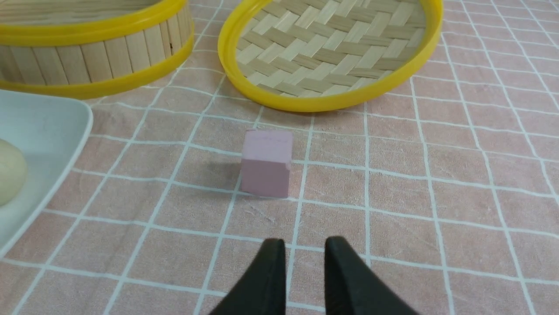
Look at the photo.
Operator: Is it the case that the pink cube seen at <266, 162> lies farther from the camera than pixel <344, 58>? Write 1 for yes and 0 for no.
Robot: 0
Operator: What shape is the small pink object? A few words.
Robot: Cube-like block
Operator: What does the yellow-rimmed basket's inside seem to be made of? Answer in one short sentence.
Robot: It seems to be made of woven strips, like bamboo or wood.
Operator: Give an estimate of the distance between pixel <143, 123> and pixel <531, 40>. Roughly is fine.
Robot: 48 cm
Operator: How far are pixel <344, 58> and the pink cube seen at <266, 162> from each other? Roughly is fine.
Robot: 18 cm
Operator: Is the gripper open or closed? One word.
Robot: Open
